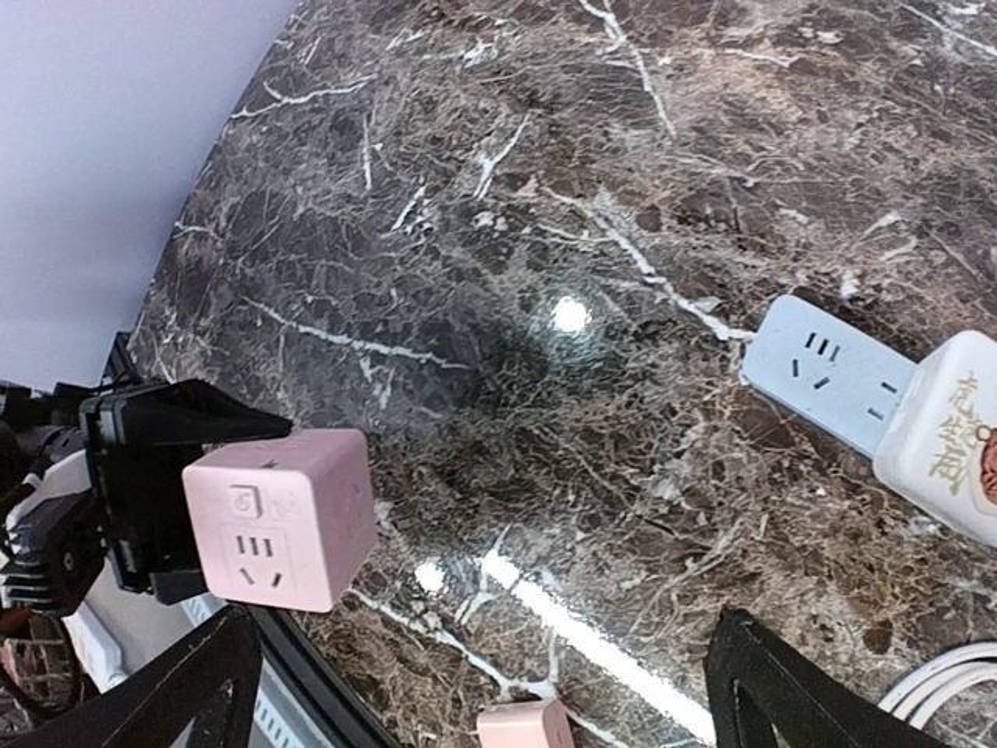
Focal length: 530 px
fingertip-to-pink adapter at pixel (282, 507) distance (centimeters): 11.1
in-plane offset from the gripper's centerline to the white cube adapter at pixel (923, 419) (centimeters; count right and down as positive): +13.8, -1.9
